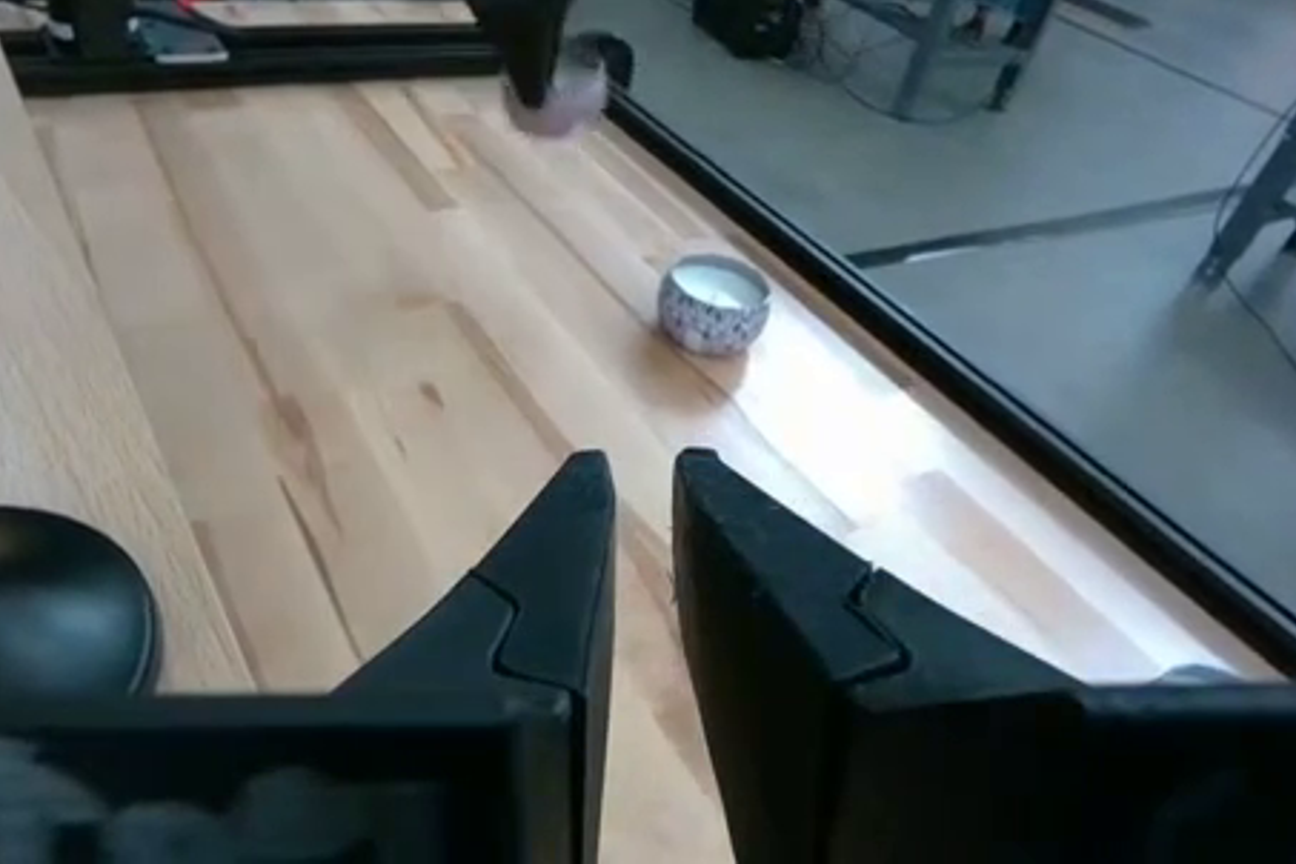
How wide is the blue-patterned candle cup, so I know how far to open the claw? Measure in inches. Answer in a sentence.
I'd say 2.3 inches.

